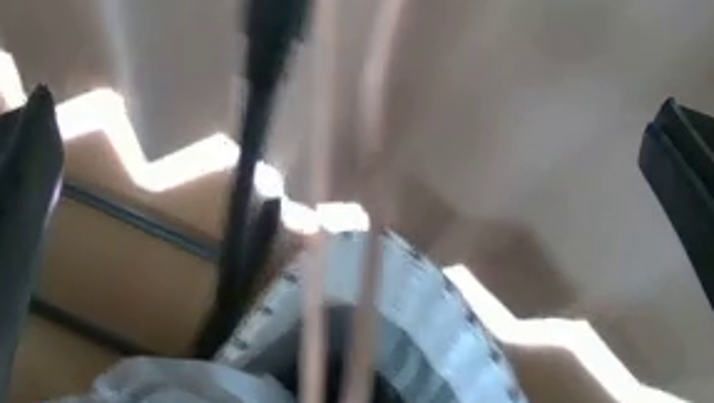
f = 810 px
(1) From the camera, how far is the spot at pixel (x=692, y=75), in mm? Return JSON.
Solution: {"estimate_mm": 625}
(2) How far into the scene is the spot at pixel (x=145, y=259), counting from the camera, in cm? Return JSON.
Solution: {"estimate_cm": 108.1}
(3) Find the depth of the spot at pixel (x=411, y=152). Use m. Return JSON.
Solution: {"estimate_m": 0.903}
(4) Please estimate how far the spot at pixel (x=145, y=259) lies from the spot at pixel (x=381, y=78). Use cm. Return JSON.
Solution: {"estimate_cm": 47.5}
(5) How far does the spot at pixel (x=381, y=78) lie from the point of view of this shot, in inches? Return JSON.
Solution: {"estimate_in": 30.6}
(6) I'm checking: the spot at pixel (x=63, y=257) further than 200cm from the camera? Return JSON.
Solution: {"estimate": false}
